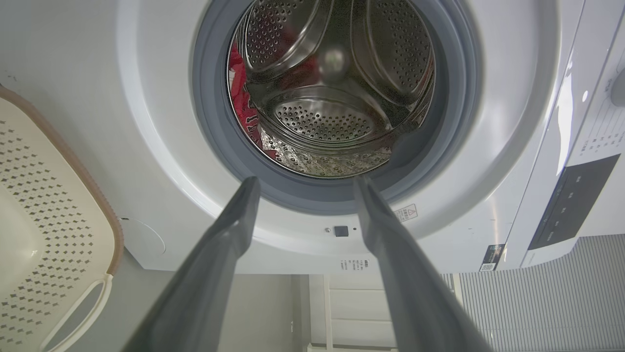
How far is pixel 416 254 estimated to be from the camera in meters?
0.068

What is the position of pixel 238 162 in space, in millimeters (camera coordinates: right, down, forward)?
(-106, -12, 356)

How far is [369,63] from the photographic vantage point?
602 millimetres

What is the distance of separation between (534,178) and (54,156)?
2.034ft

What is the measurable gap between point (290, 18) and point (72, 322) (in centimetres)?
75.7

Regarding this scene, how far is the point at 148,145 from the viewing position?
1.106ft

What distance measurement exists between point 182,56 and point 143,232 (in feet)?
1.119

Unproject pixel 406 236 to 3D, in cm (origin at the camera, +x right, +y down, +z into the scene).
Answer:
(3.0, 2.0, 7.4)

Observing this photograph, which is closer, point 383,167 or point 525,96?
point 525,96

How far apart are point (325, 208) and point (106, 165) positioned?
348 millimetres

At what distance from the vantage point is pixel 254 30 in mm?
607

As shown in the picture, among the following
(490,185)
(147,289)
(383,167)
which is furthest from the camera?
(147,289)

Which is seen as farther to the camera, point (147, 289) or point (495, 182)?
point (147, 289)

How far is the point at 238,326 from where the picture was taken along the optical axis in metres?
0.930

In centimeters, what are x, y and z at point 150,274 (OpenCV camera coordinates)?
(-38.6, 24.9, 57.2)

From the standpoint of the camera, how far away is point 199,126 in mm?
334

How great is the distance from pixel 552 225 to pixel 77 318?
798 mm

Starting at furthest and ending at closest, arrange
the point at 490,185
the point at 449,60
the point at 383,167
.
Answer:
1. the point at 383,167
2. the point at 490,185
3. the point at 449,60

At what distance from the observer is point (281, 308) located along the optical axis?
4.571 feet

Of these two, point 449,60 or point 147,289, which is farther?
point 147,289

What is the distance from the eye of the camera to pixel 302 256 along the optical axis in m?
0.422

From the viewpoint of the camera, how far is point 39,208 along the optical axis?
0.343 m

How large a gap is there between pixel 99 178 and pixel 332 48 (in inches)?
21.84
